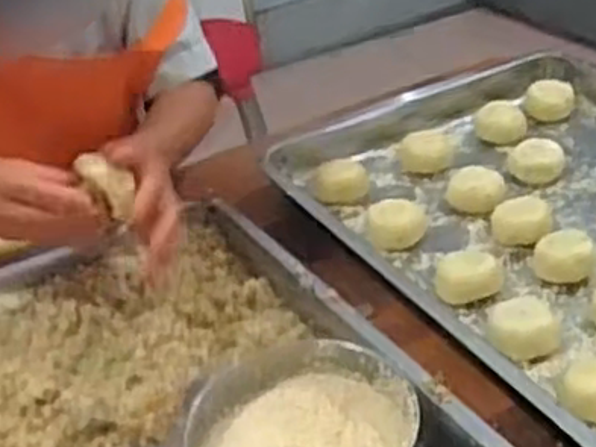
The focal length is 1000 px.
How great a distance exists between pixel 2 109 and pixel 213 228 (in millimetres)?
239

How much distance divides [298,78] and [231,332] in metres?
2.007

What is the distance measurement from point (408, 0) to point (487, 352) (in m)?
2.188

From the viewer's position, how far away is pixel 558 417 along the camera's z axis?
62.6 cm

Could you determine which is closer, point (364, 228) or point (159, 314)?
point (159, 314)

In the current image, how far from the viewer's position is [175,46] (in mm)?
1008

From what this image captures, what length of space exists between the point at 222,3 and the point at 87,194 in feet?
6.597

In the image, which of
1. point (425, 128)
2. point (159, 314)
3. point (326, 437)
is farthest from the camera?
point (425, 128)

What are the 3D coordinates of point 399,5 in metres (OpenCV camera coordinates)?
(0.282, -0.603, 2.754)

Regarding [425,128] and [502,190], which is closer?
[502,190]

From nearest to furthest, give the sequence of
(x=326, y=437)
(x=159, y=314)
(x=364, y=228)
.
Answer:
(x=326, y=437) → (x=159, y=314) → (x=364, y=228)

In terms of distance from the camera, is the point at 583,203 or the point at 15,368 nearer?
the point at 15,368

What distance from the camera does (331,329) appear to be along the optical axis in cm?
77.0

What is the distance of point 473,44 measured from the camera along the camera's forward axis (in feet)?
8.541

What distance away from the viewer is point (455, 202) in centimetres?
90.8

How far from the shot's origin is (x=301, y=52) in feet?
8.970

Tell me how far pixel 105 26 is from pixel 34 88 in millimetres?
90

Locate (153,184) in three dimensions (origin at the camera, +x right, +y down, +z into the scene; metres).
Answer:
(-0.108, -0.030, 0.778)

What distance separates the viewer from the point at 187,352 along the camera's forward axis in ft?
2.602

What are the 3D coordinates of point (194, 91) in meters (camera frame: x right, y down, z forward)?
(-0.101, -0.132, 1.019)

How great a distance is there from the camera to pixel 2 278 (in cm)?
86.9

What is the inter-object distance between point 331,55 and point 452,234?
192.2cm

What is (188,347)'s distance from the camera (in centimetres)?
79.6
